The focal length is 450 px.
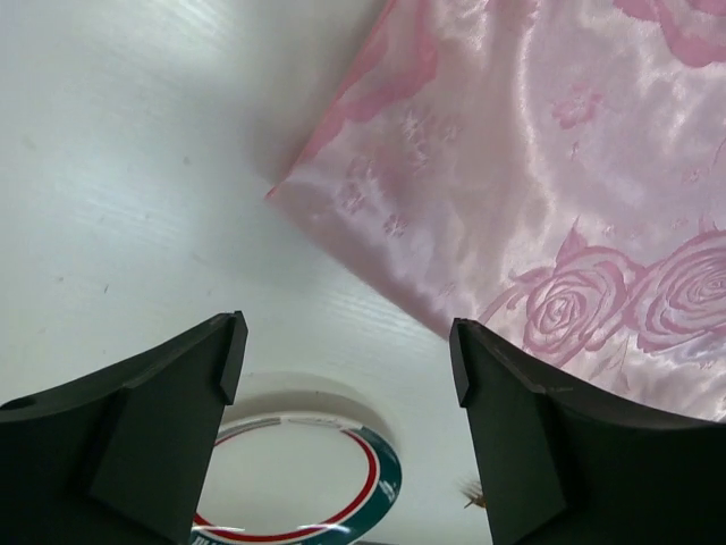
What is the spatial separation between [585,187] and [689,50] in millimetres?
87

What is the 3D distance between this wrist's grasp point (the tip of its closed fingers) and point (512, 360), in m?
0.062

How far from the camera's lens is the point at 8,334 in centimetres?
25.6

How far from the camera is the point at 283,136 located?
228 millimetres

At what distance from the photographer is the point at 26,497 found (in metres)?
0.062

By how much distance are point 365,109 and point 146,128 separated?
0.355 ft

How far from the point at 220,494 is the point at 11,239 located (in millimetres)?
243

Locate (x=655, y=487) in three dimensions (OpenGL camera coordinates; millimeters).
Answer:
(35, -26, -54)

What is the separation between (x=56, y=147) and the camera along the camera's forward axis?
0.210 m

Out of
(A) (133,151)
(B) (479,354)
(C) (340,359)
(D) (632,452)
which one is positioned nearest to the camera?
(D) (632,452)

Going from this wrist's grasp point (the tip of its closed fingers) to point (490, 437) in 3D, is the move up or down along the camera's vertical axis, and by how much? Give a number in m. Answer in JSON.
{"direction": "down", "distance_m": 0.024}

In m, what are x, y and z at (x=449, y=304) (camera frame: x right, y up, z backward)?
(0.059, -0.019, -0.305)

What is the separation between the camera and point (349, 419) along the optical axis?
33.0cm

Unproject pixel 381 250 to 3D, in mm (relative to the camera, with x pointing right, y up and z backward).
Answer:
(11, 16, -272)

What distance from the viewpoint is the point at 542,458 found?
79 millimetres

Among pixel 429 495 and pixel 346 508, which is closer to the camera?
pixel 346 508

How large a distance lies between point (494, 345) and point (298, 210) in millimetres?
161

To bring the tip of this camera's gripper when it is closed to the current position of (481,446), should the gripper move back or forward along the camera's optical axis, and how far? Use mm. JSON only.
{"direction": "back", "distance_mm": 27}

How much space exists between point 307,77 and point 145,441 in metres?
0.182

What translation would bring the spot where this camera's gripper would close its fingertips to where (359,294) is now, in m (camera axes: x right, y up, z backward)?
(0.003, 0.005, -0.138)

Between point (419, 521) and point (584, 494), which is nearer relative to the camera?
point (584, 494)

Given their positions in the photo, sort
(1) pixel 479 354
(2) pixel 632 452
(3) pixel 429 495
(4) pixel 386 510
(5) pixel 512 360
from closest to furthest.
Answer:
(2) pixel 632 452
(5) pixel 512 360
(1) pixel 479 354
(4) pixel 386 510
(3) pixel 429 495

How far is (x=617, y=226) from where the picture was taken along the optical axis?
295mm

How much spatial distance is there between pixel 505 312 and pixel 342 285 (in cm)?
12.2

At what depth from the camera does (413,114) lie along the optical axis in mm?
234

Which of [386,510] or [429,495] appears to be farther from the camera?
[429,495]

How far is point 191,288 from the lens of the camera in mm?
263
